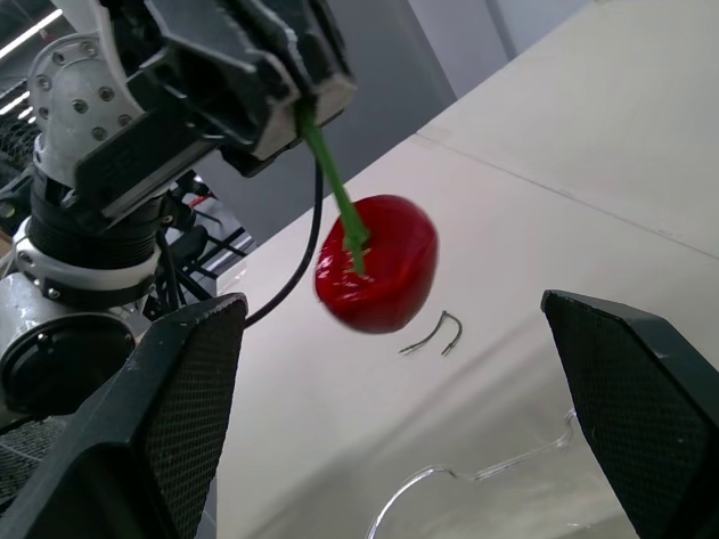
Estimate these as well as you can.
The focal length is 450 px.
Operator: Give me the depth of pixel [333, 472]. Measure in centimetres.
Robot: It's 31.7 cm away.
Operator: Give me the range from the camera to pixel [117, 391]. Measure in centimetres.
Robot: Depth: 6.1 cm.
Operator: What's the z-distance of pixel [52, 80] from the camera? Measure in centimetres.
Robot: I'd estimate 16.8 cm.
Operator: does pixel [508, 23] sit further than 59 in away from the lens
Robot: no
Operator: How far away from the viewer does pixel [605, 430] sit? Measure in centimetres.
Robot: Somewhere near 7.8 cm.
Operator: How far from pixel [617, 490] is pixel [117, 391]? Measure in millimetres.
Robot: Roughly 81 mm in a straight line.
